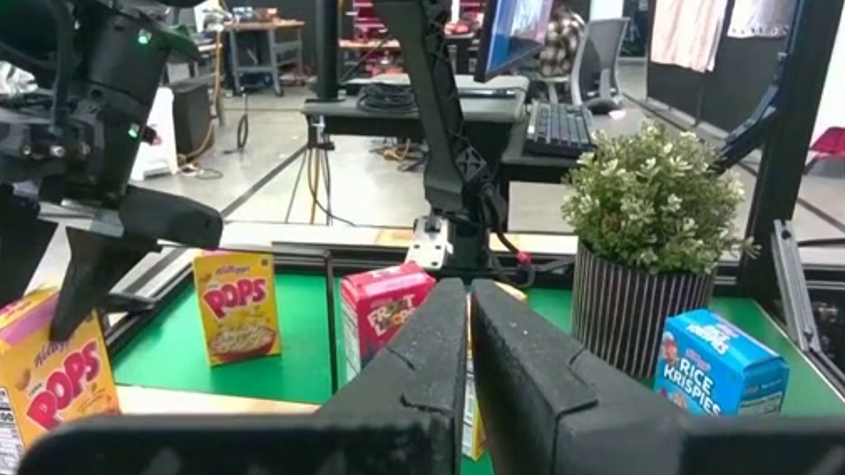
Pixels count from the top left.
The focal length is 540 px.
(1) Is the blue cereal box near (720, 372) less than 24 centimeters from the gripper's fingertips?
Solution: no
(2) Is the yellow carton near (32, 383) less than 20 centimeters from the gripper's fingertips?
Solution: no
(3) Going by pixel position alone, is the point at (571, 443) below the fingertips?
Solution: yes
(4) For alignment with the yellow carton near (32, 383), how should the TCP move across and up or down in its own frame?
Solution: left by 23.4 centimeters; down by 14.6 centimeters
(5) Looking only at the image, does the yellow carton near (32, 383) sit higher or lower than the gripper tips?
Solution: lower
